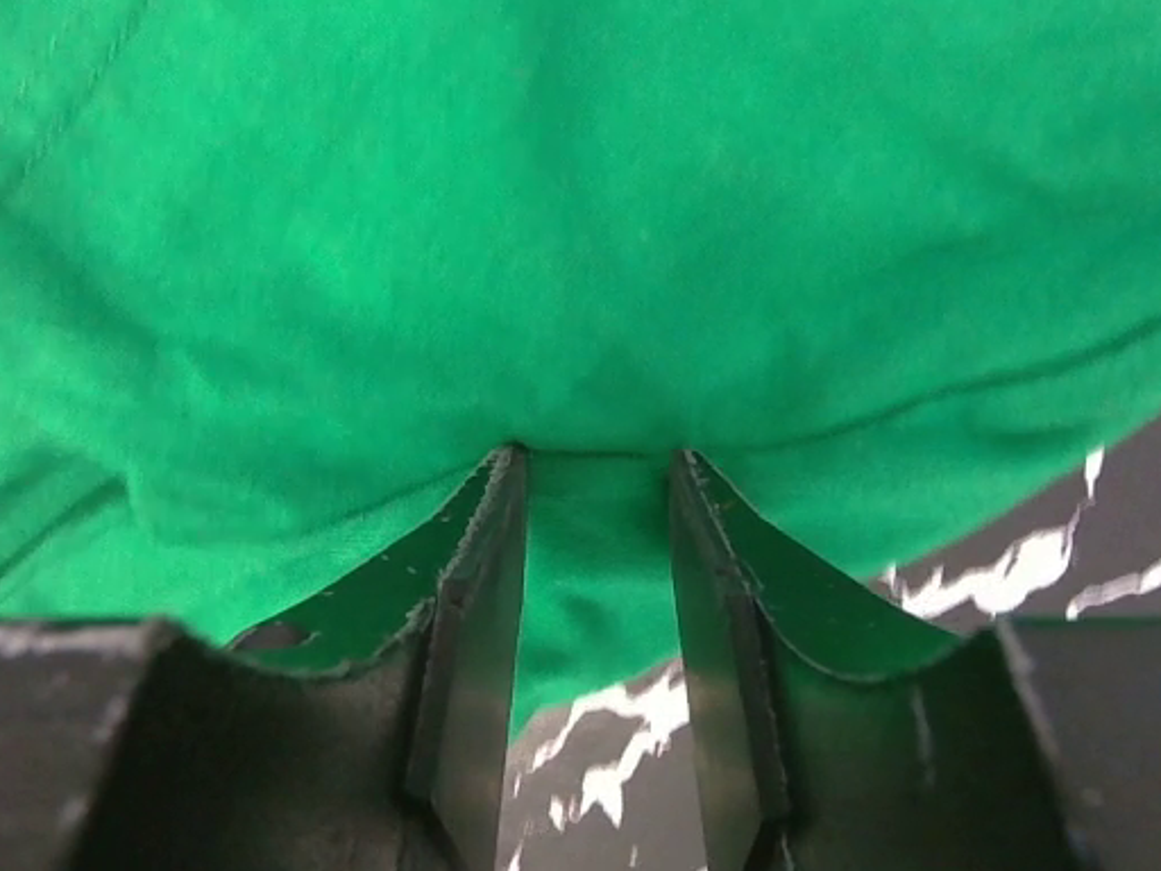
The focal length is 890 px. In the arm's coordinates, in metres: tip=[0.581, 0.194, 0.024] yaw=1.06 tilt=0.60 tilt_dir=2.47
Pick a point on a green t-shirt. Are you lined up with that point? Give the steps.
Green t-shirt: pixel (846, 146)
Spot straight below the gripper: (592, 454)
Gap right in the picture ≈ 0.040 m
Gap up in the picture ≈ 0.052 m
Picture right, in the arm's axes = (cos(yaw), sin(yaw)) = (cos(1.06), sin(1.06)) = (0.489, 0.872)
Picture up, in the arm's axes = (-sin(yaw), cos(yaw)) = (-0.872, 0.489)
Move = gap right × picture right + gap up × picture up = 0.040 × (0.489, 0.872) + 0.052 × (-0.872, 0.489) = (-0.026, 0.060) m
Goal = tip + move = (0.581, 0.194) + (-0.026, 0.060) = (0.555, 0.254) m
Length of the move = √((-0.026)² + 0.060²) = 0.065 m
Lined up (within 0.02 m)? 0.065 ≥ 0.02, so no
